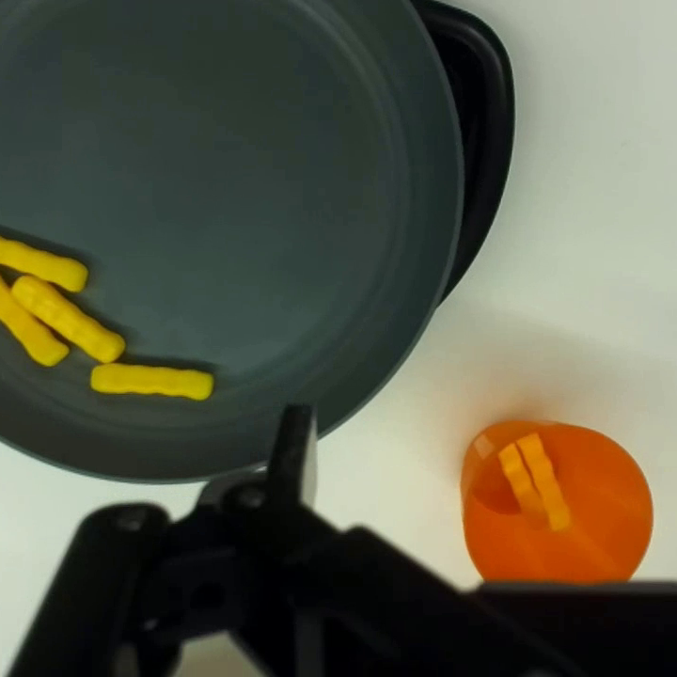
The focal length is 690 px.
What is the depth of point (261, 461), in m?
0.287
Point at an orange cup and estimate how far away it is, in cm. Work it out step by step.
Pixel: (582, 546)
Endpoints: (463, 502), (651, 502)
Apparent span = 651 − 463 = 188 px
Real span ≈ 7.5 cm
Distance = focal length × real span / apparent span = 690 × 7.5 / 188 = 27.5 cm
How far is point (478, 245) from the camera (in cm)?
32.7
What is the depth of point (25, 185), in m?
0.315
